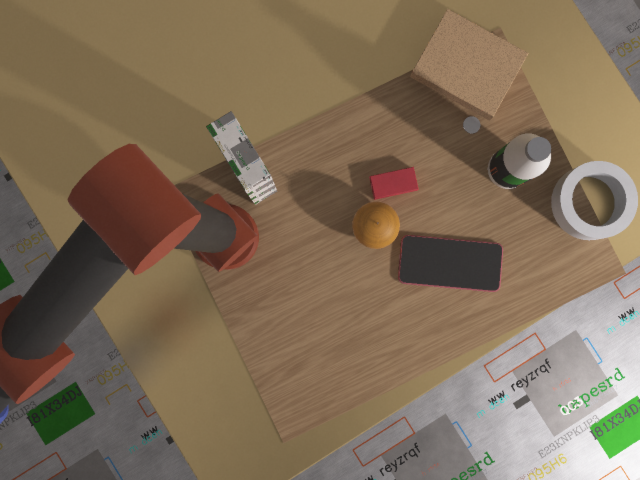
Not the length, the width: how wide is the box at pixel x=469, y=64?
a. 0.13 m
b. 0.07 m
c. 0.04 m
d. 0.23 m
a. 0.13 m
Find the true width of the phone.
a. 0.10 m
b. 0.07 m
c. 0.05 m
b. 0.07 m
Whats the length of the phone
a. 0.15 m
b. 0.07 m
a. 0.15 m
